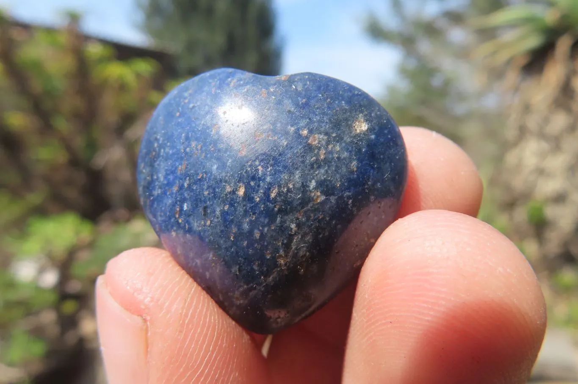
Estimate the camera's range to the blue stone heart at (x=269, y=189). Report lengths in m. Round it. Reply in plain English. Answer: Along the camera's viewing axis, the blue stone heart at (x=269, y=189) is 0.06 m out.
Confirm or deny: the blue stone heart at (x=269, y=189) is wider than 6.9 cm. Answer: No
